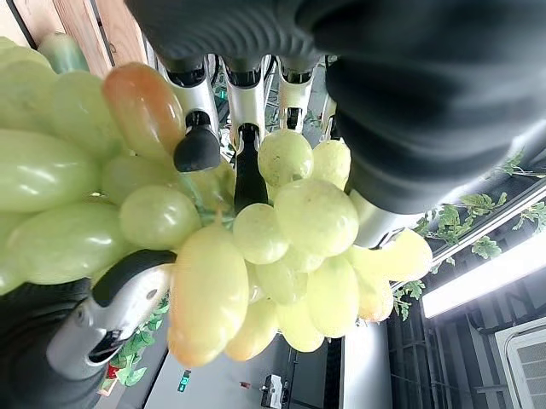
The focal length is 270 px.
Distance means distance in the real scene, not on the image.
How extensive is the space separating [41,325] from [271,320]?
0.12 metres

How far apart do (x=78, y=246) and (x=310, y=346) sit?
94 mm

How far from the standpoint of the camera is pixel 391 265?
9.9 cm

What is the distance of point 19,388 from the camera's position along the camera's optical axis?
4.74 inches

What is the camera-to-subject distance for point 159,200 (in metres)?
0.08

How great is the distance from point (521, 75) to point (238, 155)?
0.11 m

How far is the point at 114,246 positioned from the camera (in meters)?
0.09

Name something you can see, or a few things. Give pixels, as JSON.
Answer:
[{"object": "grapes", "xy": [281, 222]}]

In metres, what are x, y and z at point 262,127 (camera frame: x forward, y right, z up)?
(0.136, -0.008, 0.047)

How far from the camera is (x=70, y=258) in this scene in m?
0.08

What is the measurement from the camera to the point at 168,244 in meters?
0.09

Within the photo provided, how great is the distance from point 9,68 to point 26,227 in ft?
0.17

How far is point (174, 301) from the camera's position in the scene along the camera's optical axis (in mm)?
82

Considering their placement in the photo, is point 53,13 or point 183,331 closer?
point 183,331

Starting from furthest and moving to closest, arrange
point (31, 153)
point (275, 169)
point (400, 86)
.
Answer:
point (275, 169) > point (31, 153) > point (400, 86)

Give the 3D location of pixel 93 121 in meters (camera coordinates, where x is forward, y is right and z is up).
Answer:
(0.088, -0.061, 0.032)

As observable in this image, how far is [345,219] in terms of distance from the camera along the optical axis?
0.07m

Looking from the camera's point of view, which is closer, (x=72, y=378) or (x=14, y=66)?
(x=14, y=66)
